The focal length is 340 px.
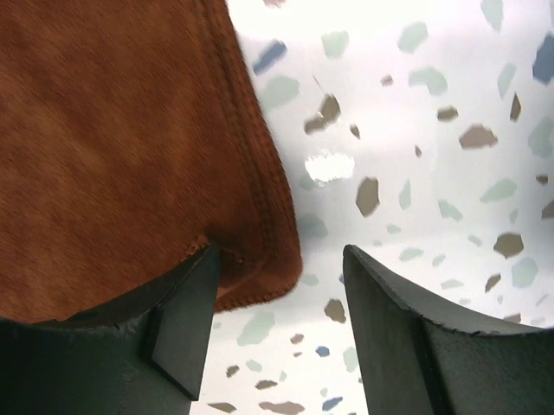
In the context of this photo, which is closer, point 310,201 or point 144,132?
point 144,132

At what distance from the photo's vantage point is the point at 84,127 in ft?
0.446

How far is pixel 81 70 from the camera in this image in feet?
0.419

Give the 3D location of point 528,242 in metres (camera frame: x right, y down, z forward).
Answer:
(0.146, 0.018, 0.200)

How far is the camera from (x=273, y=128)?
0.494ft

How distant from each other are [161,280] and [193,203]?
6.0cm

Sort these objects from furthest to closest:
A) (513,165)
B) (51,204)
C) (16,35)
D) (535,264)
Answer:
(535,264) > (513,165) > (51,204) > (16,35)

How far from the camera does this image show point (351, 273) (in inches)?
5.26

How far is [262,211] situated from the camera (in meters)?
0.159

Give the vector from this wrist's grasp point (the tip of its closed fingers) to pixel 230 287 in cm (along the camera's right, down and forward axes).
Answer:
(-2.5, 1.9, 2.1)

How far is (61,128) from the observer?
135mm

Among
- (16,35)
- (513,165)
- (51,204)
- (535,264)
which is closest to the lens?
(16,35)

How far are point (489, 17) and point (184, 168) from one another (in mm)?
148

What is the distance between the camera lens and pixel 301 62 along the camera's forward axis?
0.142 m

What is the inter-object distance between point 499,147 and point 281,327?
0.151 meters

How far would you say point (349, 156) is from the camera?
0.529 feet

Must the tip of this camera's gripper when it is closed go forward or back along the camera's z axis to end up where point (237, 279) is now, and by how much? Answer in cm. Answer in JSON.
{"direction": "forward", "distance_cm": 1.9}

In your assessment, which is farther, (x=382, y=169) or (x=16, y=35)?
(x=382, y=169)

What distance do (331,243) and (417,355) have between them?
11.2 centimetres

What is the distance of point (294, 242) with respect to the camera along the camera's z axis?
0.170 meters

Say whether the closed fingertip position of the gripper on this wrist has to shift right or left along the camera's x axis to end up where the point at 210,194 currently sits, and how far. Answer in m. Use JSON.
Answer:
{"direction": "left", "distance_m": 0.032}

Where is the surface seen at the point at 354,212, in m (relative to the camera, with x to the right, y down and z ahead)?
(0.036, 0.000, 0.174)

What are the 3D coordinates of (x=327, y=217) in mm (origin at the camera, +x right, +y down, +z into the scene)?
(22, 2, 173)

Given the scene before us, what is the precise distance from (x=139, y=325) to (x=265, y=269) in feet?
0.342

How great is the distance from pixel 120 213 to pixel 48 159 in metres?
0.035

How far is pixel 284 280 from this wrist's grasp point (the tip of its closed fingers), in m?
0.032
